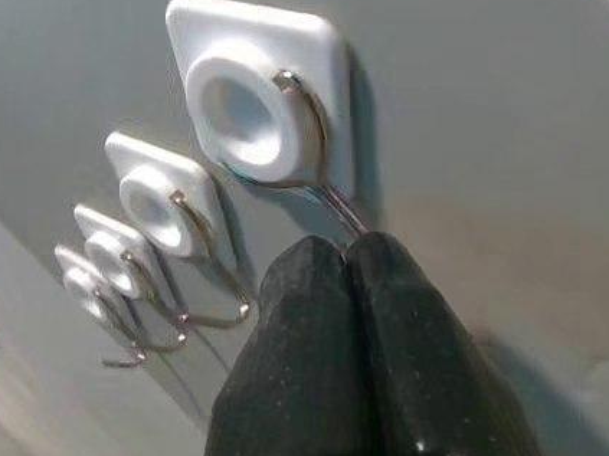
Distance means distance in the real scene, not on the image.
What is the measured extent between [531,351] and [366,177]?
5.0cm

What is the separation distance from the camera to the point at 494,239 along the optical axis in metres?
0.107

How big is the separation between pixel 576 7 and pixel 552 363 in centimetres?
7.3

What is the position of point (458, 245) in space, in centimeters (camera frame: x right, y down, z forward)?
(3.0, 0.3, 11.2)

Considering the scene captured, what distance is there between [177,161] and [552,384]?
0.108 metres

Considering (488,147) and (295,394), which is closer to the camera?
(295,394)

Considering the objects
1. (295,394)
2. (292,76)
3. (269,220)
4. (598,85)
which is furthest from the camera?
(269,220)

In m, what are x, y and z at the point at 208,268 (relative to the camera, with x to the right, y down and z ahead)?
(-0.032, 0.014, 0.193)

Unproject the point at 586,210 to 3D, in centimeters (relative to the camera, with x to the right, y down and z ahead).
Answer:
(4.5, -0.3, 9.2)

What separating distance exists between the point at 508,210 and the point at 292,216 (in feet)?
0.191

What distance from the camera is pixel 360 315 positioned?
7.6 cm

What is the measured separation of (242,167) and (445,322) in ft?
0.213

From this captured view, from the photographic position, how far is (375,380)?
0.219ft

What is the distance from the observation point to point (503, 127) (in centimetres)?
9.2

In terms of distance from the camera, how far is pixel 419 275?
0.082 m

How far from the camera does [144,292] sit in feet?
0.744

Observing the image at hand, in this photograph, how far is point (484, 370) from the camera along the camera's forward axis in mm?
66

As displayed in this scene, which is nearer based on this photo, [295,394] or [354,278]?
[295,394]

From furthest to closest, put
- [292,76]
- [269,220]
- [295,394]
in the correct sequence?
[269,220]
[292,76]
[295,394]

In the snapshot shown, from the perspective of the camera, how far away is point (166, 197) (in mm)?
163

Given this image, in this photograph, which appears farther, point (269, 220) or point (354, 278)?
point (269, 220)

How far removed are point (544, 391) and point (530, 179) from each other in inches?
2.22

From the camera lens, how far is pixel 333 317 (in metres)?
0.071
